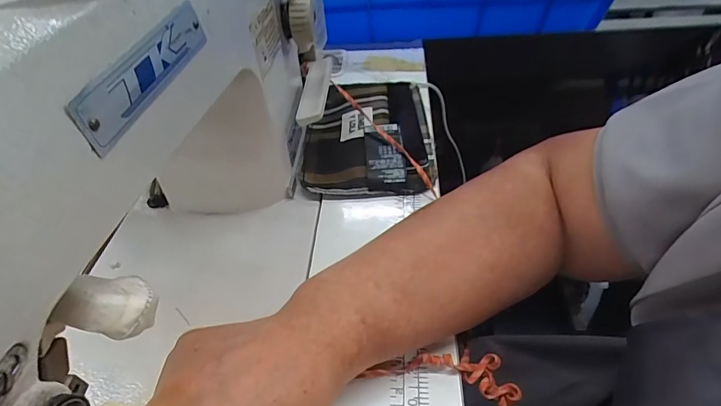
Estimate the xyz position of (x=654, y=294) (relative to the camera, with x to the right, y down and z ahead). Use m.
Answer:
(0.173, 0.054, 0.250)

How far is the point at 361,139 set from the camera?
437 millimetres

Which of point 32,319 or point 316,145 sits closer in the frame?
point 32,319

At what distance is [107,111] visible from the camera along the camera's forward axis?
0.159m

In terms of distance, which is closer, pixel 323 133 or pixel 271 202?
pixel 271 202

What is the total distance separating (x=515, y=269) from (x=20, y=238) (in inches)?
10.19

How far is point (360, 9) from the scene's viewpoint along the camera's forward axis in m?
0.643

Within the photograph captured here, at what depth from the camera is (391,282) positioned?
0.257 m

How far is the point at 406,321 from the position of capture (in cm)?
24.9

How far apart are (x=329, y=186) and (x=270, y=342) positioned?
0.182 metres

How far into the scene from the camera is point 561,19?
2.016ft

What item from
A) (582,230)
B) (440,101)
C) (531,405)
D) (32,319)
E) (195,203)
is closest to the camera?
(32,319)

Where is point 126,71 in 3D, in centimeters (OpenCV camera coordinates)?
(-9.3, -5.3, 17.0)

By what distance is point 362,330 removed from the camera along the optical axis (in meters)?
0.238

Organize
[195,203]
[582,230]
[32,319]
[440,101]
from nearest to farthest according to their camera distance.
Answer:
1. [32,319]
2. [582,230]
3. [195,203]
4. [440,101]

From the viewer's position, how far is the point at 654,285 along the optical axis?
24.9 centimetres

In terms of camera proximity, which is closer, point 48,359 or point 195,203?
point 48,359

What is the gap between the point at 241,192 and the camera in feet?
1.217

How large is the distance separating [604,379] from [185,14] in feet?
1.563

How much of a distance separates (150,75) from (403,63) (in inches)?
18.12

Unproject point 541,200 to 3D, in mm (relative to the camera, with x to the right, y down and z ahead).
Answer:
(126, -2, 297)

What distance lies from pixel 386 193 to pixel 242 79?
0.158 metres

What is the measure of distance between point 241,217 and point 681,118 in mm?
330
